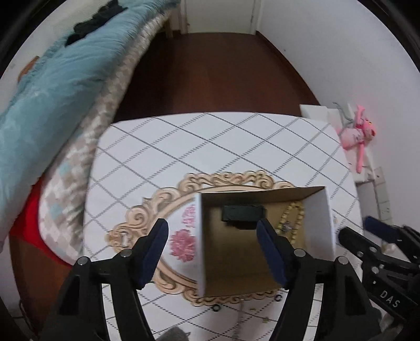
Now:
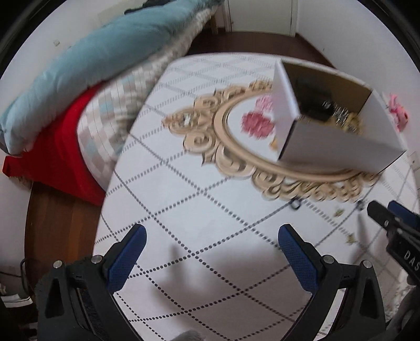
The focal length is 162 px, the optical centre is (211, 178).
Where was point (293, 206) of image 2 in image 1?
[214, 309]
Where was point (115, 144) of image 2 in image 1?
[76, 245]
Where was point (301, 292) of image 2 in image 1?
out of view
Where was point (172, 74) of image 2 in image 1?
[102, 162]
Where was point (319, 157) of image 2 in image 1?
[235, 282]
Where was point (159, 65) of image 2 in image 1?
[93, 135]
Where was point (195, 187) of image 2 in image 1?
[145, 298]
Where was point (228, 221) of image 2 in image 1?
[171, 318]
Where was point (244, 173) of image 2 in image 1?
[176, 291]
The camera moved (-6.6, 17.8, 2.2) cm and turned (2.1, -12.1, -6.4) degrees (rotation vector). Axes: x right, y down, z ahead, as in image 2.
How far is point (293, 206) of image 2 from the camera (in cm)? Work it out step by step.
Match in image 1: (214, 309)
Lens distortion: too large to triangulate
Depth ~ 15.4 cm
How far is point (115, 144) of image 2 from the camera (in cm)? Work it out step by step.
Match in image 1: (76, 245)
Lens distortion: too large to triangulate
Depth ~ 24.5 cm
